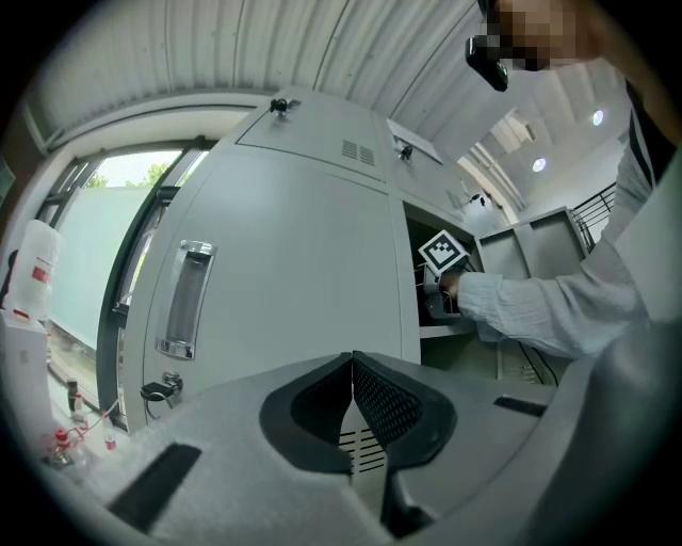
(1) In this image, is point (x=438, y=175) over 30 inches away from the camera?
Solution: No.
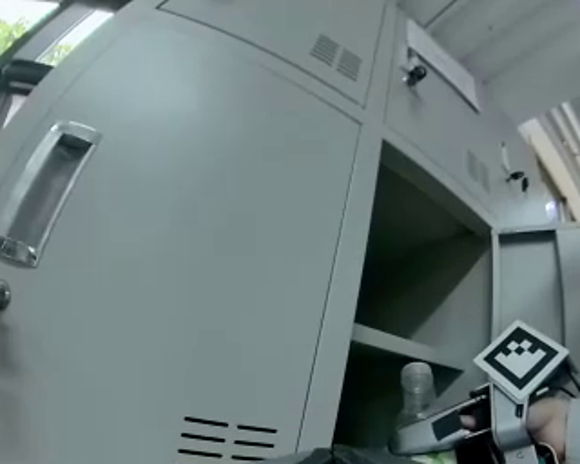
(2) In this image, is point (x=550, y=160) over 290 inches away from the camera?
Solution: No.
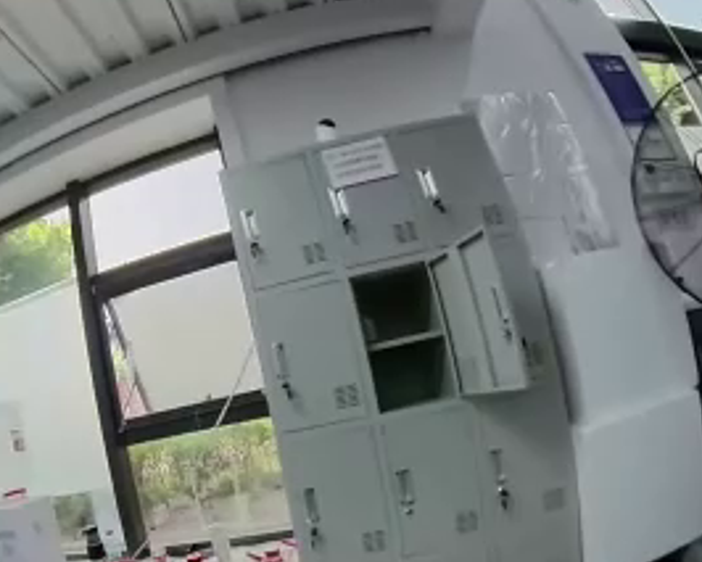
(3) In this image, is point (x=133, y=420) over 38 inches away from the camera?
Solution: Yes.
